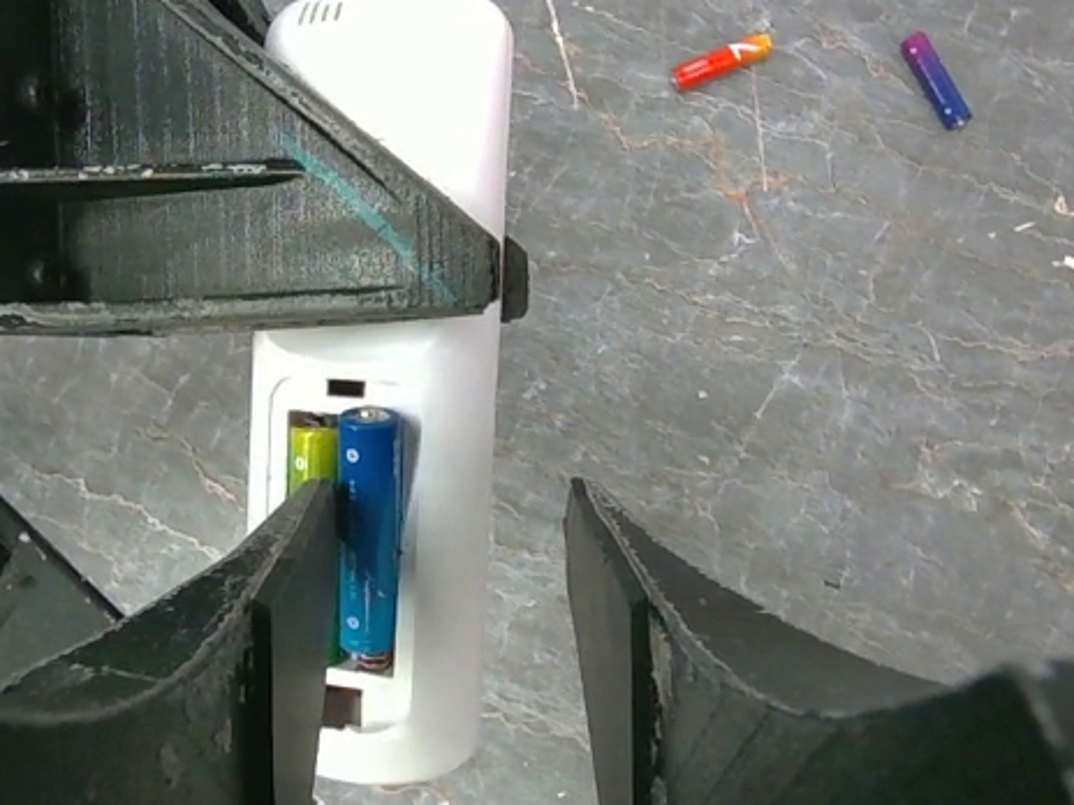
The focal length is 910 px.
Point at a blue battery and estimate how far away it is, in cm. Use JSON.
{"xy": [371, 530], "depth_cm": 14.6}
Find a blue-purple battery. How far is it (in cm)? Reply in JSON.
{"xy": [931, 79], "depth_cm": 37.3}
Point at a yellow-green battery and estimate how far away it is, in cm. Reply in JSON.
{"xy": [311, 456], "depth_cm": 15.3}
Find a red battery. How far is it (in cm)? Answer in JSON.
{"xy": [723, 61], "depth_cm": 38.5}
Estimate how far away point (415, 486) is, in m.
0.150
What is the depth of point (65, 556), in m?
0.380
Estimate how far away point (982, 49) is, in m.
0.381
